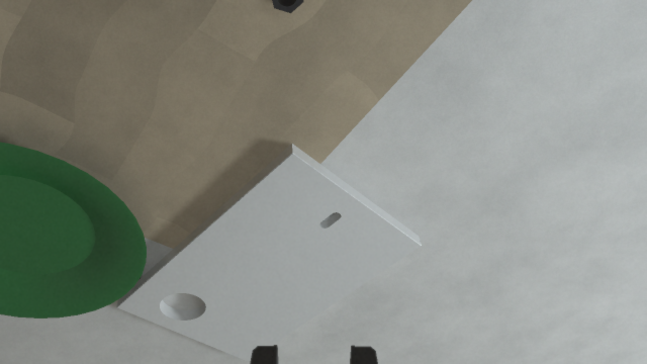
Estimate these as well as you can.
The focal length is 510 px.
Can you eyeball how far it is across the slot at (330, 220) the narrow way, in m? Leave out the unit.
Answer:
0.008
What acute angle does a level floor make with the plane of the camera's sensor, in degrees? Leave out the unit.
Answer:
41
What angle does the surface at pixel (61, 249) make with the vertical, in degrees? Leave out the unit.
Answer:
90
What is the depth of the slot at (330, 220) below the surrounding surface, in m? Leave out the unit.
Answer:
0.008
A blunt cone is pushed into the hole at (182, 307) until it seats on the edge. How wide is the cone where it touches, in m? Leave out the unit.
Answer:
0.037
